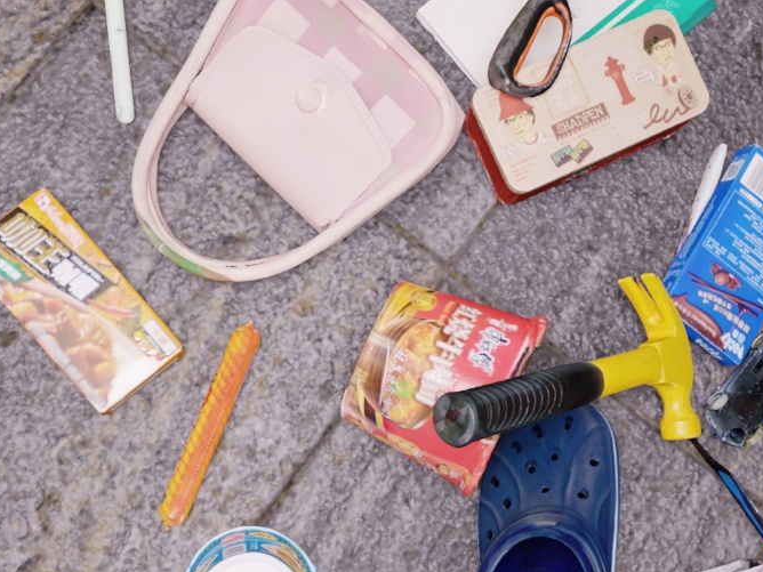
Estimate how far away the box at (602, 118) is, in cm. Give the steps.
Edges: (479, 155), (694, 58)
Physical span ≈ 18.0 cm
Span in pixels = √((694 − 479)² + (155 − 58)²) = 236 px
Focal length ≈ 1050 px
Distance = focal length × physical span / span in pixels = 1050 × 18.0 / 236 = 80.1 cm
